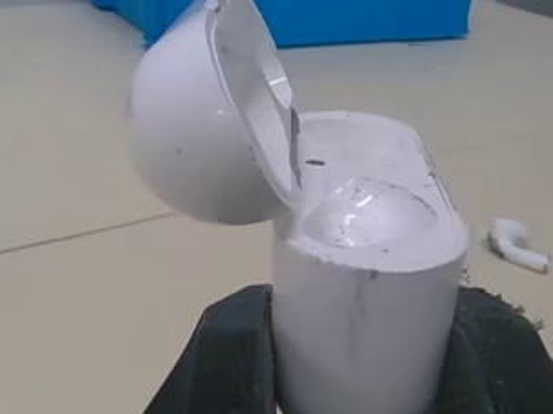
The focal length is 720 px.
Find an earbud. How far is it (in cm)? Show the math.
Pixel: (508, 235)
Opposite edges: (489, 229), (548, 259)
Span in the image = √((548 - 489)² + (259 - 229)²) = 66 px
Physical span ≈ 2.6 cm
Distance from the camera = focal length × physical span / span in the image = 720 × 2.6 / 66 = 28.4 cm
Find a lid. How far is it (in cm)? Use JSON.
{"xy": [211, 110], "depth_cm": 6.9}
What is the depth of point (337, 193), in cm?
7.7
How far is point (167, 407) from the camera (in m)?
0.069
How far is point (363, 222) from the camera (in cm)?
7.5
